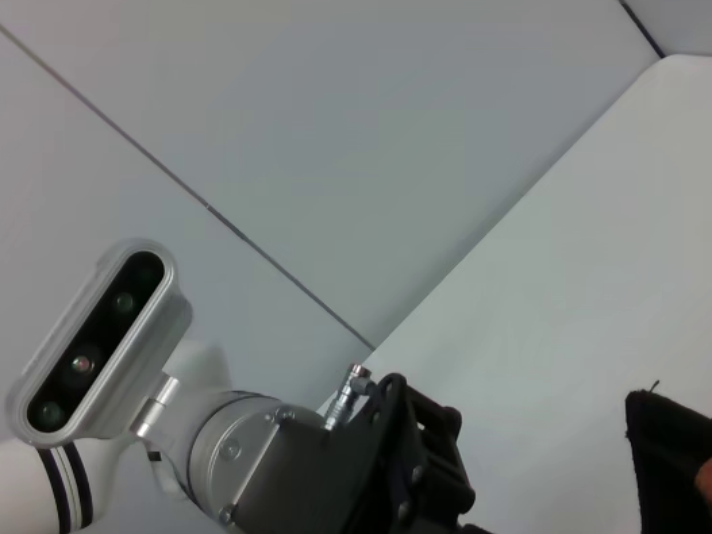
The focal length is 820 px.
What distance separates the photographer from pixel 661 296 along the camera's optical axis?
0.543m

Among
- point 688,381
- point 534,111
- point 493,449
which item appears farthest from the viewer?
point 534,111

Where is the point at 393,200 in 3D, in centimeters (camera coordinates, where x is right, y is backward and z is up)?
(3.5, -75.8, 6.2)

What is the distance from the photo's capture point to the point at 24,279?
693 millimetres

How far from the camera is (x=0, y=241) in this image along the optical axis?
2.223ft

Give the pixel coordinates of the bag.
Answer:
[682, 476]

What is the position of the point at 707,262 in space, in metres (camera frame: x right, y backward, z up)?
(0.230, -0.532, 0.003)

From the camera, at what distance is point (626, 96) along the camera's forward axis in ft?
2.486

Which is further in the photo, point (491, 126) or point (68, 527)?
point (491, 126)

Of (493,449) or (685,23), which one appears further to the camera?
(685,23)

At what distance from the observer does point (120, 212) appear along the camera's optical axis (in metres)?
0.695

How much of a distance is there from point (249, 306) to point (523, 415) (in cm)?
29.4

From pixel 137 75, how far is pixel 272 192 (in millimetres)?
146

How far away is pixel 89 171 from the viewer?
0.677 meters

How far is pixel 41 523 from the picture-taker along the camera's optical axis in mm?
408

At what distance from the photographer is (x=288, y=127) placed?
27.90 inches

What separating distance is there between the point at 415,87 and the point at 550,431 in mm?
340

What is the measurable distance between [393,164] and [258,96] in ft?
0.450
